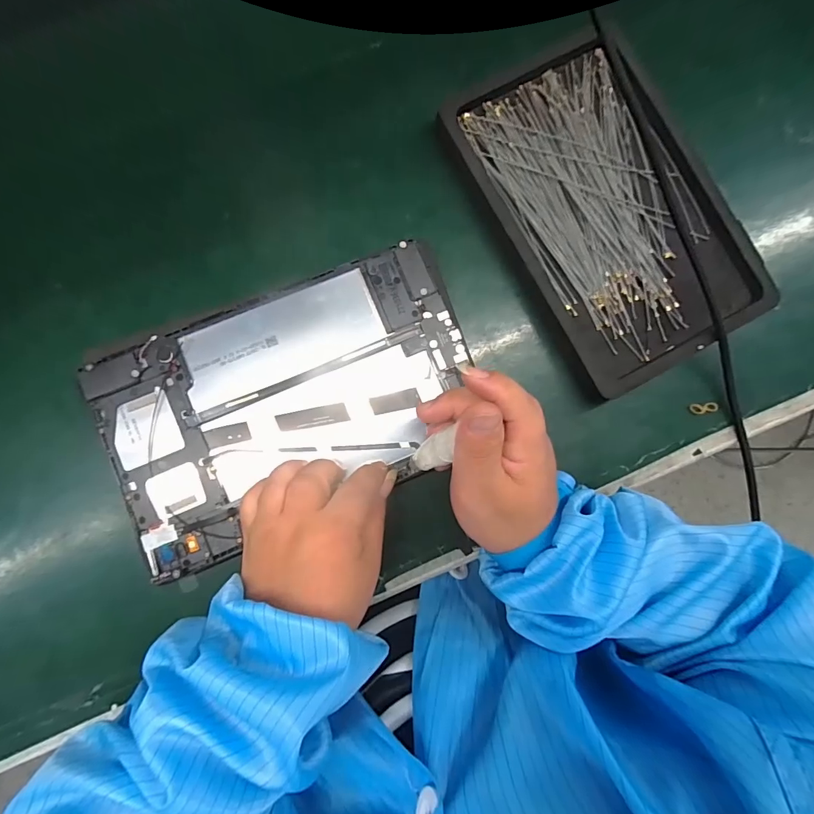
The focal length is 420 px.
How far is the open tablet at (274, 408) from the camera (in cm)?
27.7
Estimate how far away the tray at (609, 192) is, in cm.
31.0
